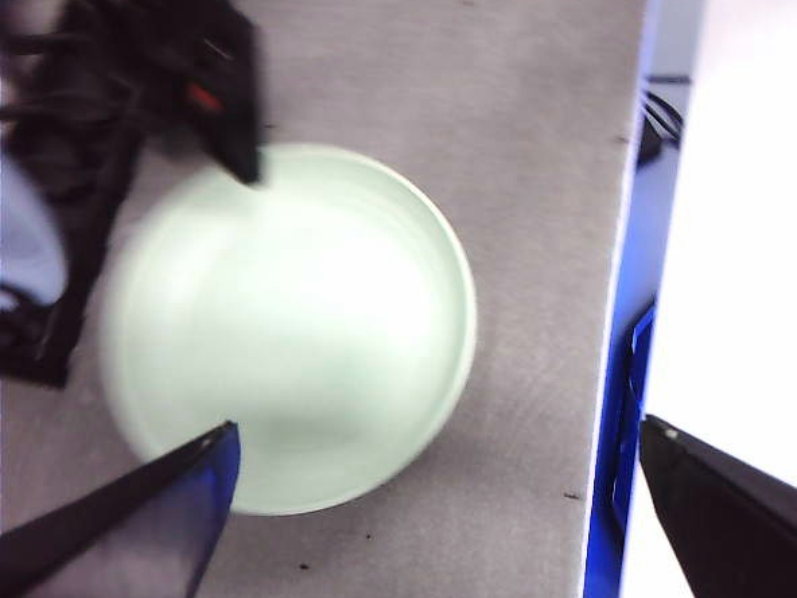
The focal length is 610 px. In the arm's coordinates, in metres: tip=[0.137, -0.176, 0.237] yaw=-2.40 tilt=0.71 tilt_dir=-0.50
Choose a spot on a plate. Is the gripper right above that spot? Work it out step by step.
Plate: at (291, 329)
Spot straight below the gripper: (557, 492)
Offset right in the picture ≈ -0.141 m
Offset up in the picture ≈ 0.091 m
Picture right, in the arm's axes = (cos(yaw), sin(yaw)) = (cos(-2.40), sin(-2.40)) = (-0.737, -0.675)
Picture up, in the arm's axes = (-sin(yaw), cos(yaw)) = (0.675, -0.737)
Move = offset right · picture right + offset up · picture up = -0.141 · (-0.737, -0.675) + 0.091 · (0.675, -0.737) = (0.165, 0.028) m
New position = tip + move = (0.137, -0.176) + (0.165, 0.028) = (0.302, -0.148) m
Length of the move = √(0.165² + 0.028²) = 0.167 m
Lined up (within 0.02 m)? 0.167 ≥ 0.02, so no
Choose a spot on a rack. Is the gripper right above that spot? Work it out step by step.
Rack: at (39, 329)
Spot straight below the gripper: (557, 492)
Offset right in the picture ≈ -0.335 m
Offset up in the picture ≈ 0.111 m
Picture right, in the arm's axes = (cos(yaw), sin(yaw)) = (cos(-2.40), sin(-2.40)) = (-0.737, -0.675)
Picture up, in the arm's axes = (-sin(yaw), cos(yaw)) = (0.675, -0.737)
Move = offset right · picture right + offset up · picture up = -0.335 · (-0.737, -0.675) + 0.111 · (0.675, -0.737) = (0.322, 0.144) m
New position = tip + move = (0.137, -0.176) + (0.322, 0.144) = (0.459, -0.032) m
Length of the move = √(0.322² + 0.144²) = 0.353 m
Lined up (within 0.02 m)? 0.353 ≥ 0.02, so no
